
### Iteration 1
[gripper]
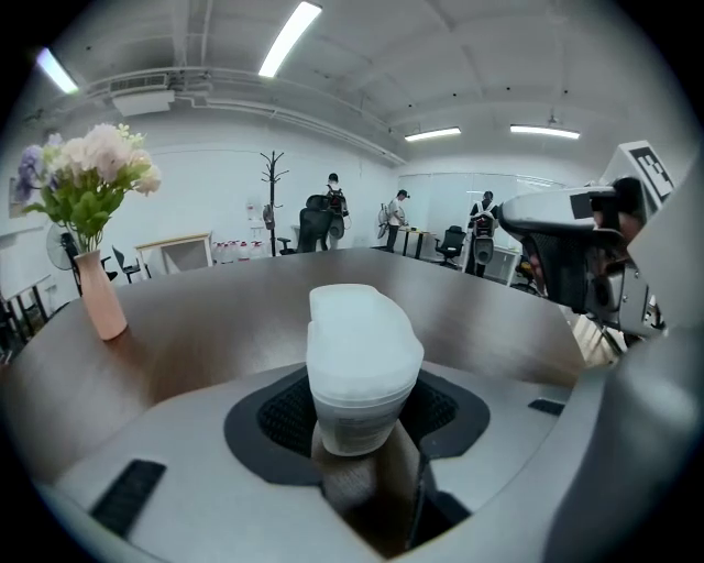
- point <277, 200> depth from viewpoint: 2660 mm
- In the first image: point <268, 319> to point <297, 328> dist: 50 mm

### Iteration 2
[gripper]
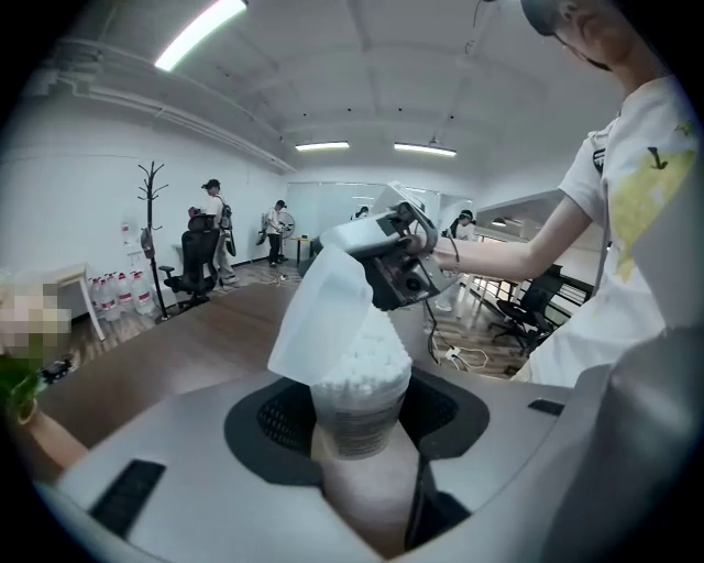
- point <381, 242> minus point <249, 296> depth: -496 mm
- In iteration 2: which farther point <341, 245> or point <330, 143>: point <330, 143>
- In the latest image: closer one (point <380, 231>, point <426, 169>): point <380, 231>
